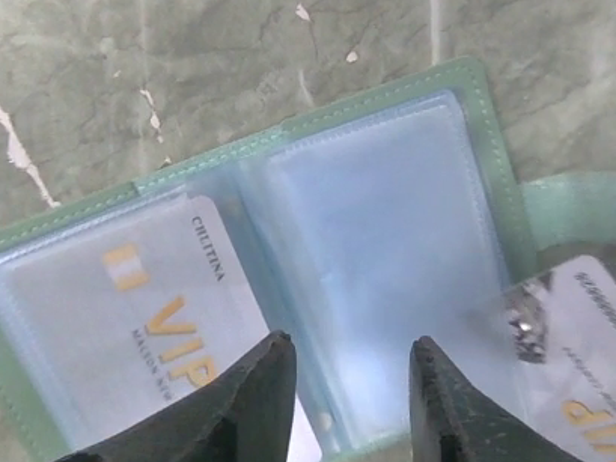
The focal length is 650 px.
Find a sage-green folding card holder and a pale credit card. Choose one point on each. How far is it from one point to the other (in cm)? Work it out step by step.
Sage-green folding card holder: pixel (368, 211), depth ≈ 18.0 cm
Pale credit card: pixel (119, 298), depth ≈ 17.0 cm
Difference across the image ≈ 6.9 cm
Depth difference = 18.0 - 17.0 = 1.0 cm
Distance = √(difference across the image² + depth difference²) = √(6.9² + 1.0²) = 7.0 cm
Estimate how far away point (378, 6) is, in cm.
17.9
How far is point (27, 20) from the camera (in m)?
0.166
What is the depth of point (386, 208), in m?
0.181
